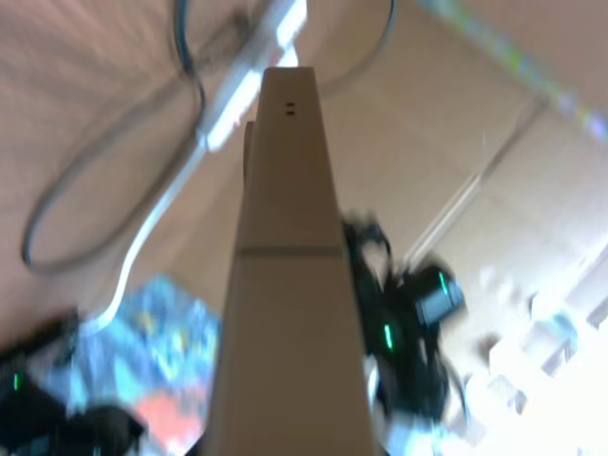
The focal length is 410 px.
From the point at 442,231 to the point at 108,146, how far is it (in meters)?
0.750

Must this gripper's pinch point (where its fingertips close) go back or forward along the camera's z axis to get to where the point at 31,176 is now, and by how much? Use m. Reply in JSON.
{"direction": "forward", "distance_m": 0.182}

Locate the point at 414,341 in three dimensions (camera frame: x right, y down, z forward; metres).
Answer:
(0.117, 0.120, 0.436)

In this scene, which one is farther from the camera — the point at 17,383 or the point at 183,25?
the point at 17,383

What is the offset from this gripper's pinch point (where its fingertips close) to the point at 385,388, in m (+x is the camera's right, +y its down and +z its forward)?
(0.089, 0.134, 0.337)

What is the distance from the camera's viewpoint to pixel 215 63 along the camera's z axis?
0.435 m

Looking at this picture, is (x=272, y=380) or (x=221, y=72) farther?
(x=221, y=72)

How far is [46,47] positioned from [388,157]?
760 millimetres

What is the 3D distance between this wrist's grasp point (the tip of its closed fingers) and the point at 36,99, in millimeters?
236

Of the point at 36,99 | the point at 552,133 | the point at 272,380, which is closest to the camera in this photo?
the point at 272,380

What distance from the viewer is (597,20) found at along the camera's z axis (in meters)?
0.607

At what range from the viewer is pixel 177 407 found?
101.5 cm

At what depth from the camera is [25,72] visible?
21.7cm

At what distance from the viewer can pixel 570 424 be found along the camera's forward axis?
0.062m

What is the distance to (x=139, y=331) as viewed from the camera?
99.8cm

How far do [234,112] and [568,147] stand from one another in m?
0.739

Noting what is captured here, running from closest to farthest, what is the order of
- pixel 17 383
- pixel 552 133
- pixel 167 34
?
pixel 167 34 → pixel 17 383 → pixel 552 133

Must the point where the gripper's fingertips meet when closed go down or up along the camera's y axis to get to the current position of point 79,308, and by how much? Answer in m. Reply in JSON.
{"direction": "down", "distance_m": 0.076}

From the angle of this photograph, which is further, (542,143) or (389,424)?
(542,143)

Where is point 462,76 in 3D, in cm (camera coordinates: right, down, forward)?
(33.3, -31.8, 86.8)

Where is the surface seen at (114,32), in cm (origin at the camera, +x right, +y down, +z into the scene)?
(-12.2, -12.6, 26.0)

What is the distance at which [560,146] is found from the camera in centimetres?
87.7

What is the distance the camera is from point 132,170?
1.385 ft

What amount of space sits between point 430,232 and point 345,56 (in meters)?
0.424

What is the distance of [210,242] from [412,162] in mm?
487

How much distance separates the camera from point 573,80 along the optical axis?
2.514ft

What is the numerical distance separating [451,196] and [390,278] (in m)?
0.513
